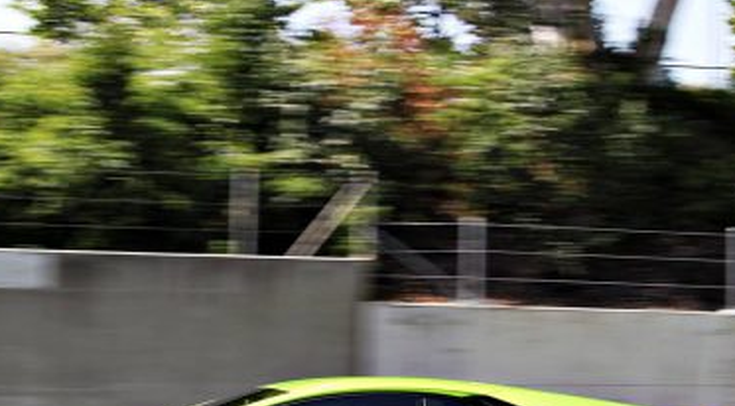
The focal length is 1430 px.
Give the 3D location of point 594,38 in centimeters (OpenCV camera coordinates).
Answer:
(296, -215, 1886)

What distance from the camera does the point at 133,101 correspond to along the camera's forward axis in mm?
16391

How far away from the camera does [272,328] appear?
1393cm

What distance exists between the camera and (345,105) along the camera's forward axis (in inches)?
671

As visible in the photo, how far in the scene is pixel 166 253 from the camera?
14.9m

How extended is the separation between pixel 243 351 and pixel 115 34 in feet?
16.5

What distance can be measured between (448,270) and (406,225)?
2.18 feet

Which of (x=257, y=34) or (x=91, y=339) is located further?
(x=257, y=34)

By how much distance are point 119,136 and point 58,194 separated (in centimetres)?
130

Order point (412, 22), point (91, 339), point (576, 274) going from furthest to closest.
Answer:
point (412, 22)
point (576, 274)
point (91, 339)

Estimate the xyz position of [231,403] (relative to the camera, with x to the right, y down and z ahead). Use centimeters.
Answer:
(-73, 107, 760)

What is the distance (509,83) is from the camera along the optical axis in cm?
1721

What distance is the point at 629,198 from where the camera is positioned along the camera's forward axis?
17.6m

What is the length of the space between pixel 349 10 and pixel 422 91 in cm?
216

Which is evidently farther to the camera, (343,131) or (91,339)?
(343,131)

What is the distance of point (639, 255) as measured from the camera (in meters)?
16.4

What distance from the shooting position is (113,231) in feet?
49.8

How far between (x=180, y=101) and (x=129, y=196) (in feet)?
5.46

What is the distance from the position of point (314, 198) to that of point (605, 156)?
13.0ft

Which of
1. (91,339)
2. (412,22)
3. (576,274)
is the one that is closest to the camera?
(91,339)

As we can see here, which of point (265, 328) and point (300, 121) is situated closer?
point (265, 328)

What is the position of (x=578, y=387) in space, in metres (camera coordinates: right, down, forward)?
(2.12, 1.85, 14.40)

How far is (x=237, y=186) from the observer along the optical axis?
48.4 feet
